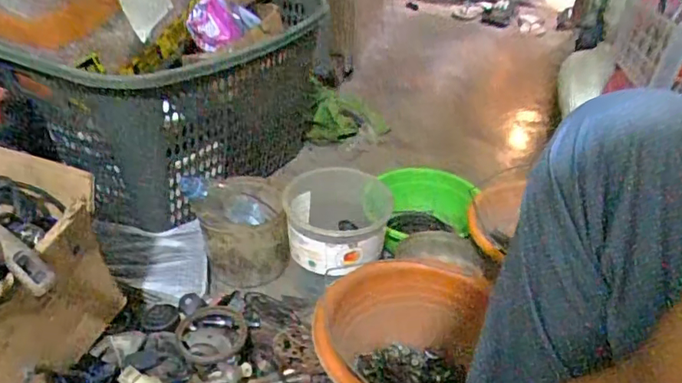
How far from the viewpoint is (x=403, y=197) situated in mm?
1087

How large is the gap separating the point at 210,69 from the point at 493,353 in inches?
24.20

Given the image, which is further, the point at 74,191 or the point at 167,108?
the point at 167,108

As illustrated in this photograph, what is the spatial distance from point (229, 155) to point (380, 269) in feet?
1.337

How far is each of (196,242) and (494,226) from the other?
514 millimetres

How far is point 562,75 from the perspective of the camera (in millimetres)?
1395

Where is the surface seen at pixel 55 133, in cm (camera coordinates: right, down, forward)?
(-42.8, -8.6, 81.9)

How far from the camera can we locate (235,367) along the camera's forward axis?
68.0 centimetres

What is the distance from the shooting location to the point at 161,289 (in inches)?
33.30

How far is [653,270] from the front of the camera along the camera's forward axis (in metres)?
0.390

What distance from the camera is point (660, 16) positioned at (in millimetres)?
1319

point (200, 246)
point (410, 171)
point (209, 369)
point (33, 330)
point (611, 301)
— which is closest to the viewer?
point (611, 301)

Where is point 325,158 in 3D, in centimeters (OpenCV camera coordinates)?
(-3.6, -7.4, 126.1)

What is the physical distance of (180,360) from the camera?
0.681 metres

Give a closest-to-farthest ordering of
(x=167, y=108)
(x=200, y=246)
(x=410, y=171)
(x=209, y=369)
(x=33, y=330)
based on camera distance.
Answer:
(x=33, y=330)
(x=209, y=369)
(x=167, y=108)
(x=200, y=246)
(x=410, y=171)

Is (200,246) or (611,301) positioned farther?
(200,246)

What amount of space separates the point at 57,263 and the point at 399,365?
450 mm

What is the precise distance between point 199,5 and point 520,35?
1.675 meters

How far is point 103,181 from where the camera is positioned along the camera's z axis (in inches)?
34.99

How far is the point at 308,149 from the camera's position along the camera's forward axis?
3.997 feet

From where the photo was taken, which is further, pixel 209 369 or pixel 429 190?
pixel 429 190

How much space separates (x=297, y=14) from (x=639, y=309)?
3.166ft

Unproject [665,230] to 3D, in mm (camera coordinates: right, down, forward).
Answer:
(228, 27, 383)
